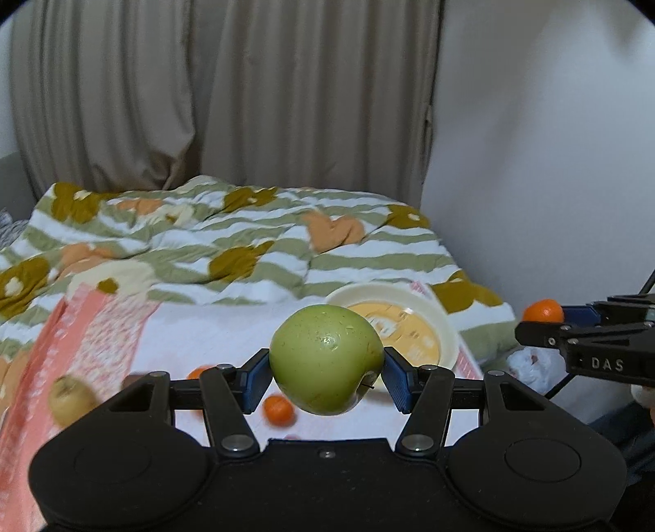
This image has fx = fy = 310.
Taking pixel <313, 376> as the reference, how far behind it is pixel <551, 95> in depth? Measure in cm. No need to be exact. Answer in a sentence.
I'd say 45 centimeters.
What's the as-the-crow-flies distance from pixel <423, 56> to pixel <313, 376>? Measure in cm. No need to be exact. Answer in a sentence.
The distance is about 152 centimeters.
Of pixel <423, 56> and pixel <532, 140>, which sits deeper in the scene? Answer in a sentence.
Pixel <423, 56> is the farther one.
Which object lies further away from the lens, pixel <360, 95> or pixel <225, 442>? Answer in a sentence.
Pixel <360, 95> is the more distant one.
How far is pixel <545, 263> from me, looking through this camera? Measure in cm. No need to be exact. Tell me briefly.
Roughly 73 centimeters from the viewpoint.
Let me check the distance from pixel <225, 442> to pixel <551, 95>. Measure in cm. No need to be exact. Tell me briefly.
About 103 centimeters, straight-line.
